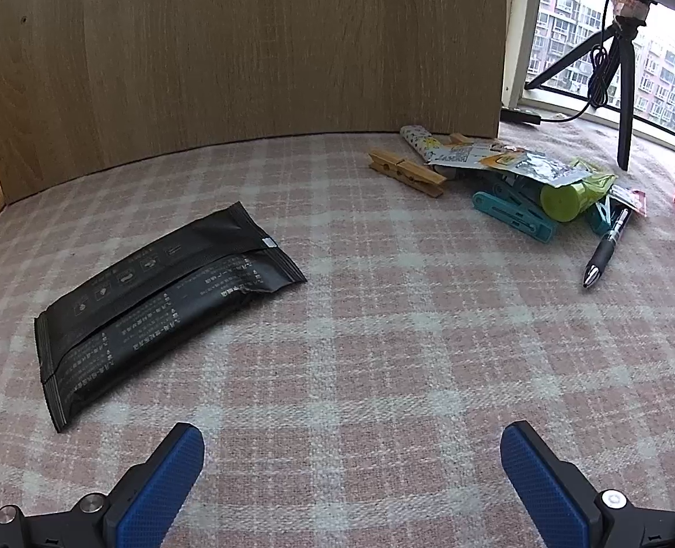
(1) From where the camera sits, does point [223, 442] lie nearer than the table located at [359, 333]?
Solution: Yes.
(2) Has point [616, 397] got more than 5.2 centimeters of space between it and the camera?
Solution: Yes.
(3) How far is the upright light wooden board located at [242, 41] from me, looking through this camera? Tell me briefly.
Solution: About 25.9 centimeters from the camera.
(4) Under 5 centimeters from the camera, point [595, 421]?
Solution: No.
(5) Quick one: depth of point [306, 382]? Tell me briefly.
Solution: About 13.6 centimeters.
